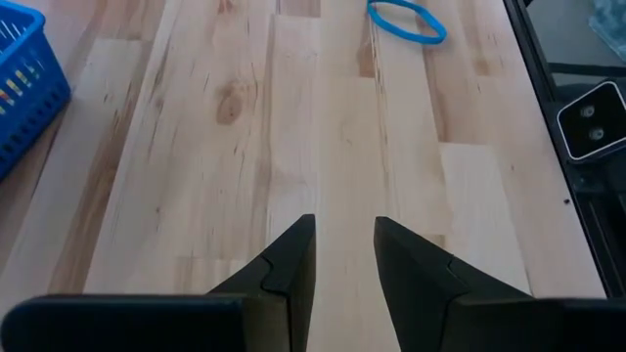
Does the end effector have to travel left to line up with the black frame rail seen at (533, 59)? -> No
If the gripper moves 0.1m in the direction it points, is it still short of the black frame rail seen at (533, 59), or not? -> Yes
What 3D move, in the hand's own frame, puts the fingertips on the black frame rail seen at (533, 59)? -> 0.184m to the right / 0.060m up / 0.204m forward
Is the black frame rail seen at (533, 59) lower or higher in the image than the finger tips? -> Higher
